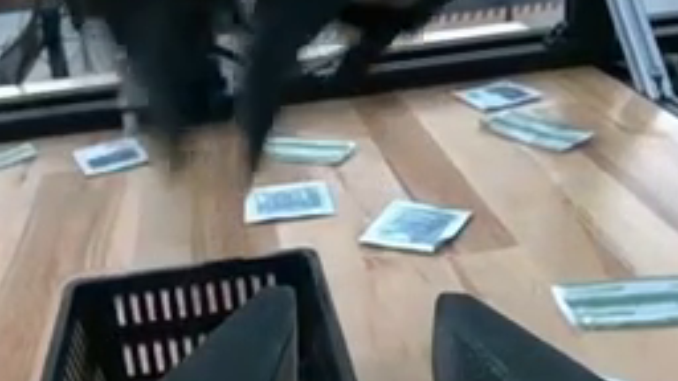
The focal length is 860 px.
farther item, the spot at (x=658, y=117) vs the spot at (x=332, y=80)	the spot at (x=332, y=80)
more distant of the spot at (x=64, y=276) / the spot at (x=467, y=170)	the spot at (x=467, y=170)
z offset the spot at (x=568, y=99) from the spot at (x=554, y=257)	0.228 m
